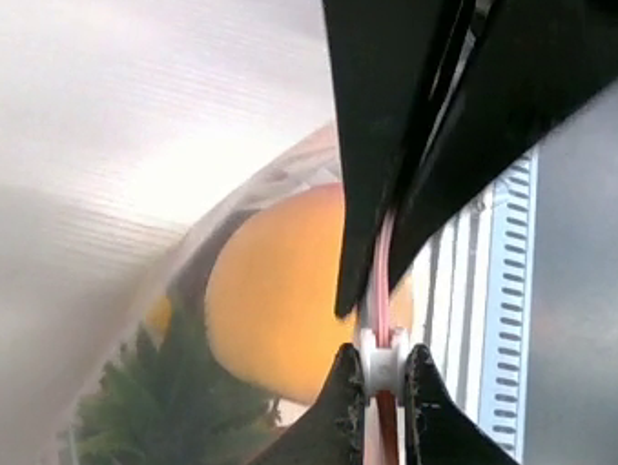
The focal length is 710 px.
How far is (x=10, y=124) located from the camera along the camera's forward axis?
0.430m

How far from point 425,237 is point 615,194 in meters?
0.489

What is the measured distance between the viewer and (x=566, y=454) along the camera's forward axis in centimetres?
49.5

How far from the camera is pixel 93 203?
0.433m

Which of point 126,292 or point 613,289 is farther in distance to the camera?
point 613,289

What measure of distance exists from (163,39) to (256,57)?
0.199 feet

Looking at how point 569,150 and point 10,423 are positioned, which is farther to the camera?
point 569,150

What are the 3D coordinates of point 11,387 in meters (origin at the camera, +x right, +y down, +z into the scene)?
(-0.155, 0.081, 0.391)

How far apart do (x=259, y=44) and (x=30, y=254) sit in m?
0.204

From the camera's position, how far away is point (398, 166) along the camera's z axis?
0.133 m

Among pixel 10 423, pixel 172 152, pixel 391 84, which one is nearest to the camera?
pixel 391 84

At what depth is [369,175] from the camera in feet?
0.445

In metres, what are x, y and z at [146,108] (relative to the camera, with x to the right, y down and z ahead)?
(-0.099, -0.077, 0.460)

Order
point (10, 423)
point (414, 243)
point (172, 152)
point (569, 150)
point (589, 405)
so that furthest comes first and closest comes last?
point (569, 150) > point (589, 405) > point (172, 152) > point (10, 423) > point (414, 243)

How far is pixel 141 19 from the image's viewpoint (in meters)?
0.475

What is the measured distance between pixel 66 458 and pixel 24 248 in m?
0.116

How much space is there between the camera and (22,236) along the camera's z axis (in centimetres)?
41.5

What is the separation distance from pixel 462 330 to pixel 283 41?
0.236m

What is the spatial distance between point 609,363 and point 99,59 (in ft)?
1.379

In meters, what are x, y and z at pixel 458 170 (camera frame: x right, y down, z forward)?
(0.027, -0.011, 0.126)

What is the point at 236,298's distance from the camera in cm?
26.4

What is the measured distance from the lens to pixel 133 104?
0.458 meters

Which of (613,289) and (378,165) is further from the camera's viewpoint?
(613,289)
